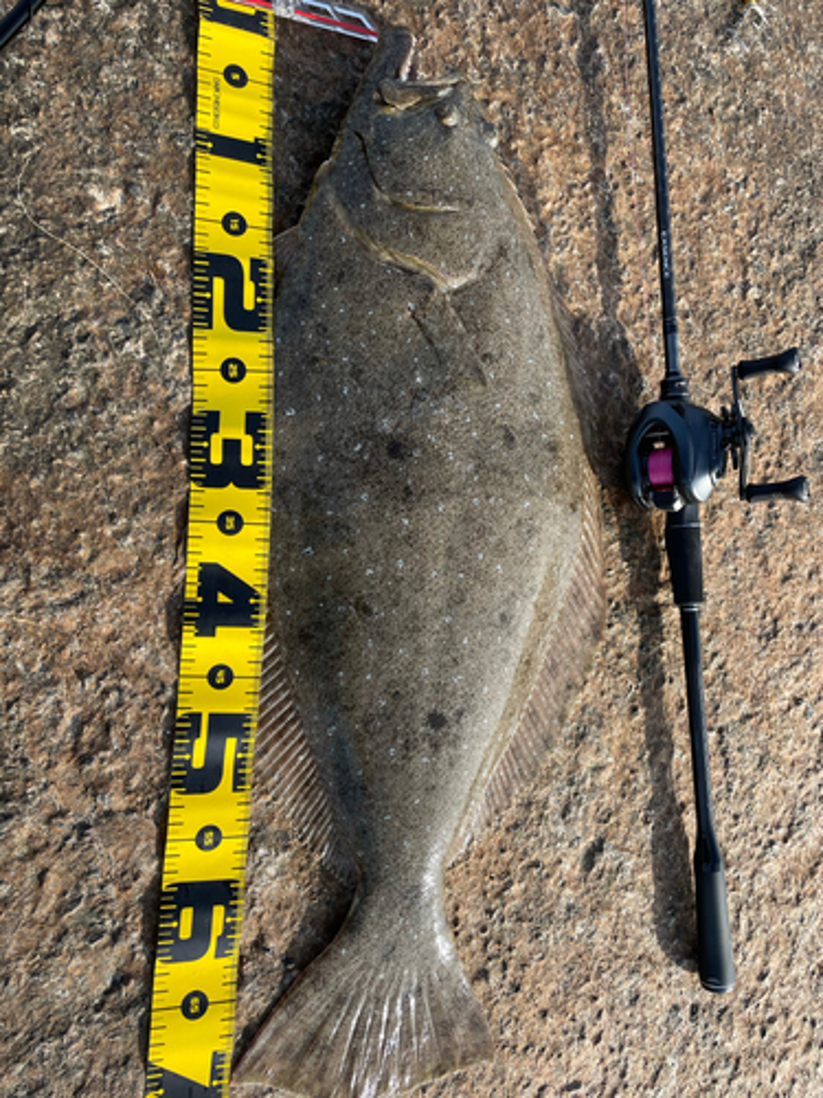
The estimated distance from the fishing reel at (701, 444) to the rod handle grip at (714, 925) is 12.1 inches.
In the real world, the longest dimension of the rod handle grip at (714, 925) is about 3.9 inches.
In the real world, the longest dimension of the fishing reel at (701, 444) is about 5.0 inches.
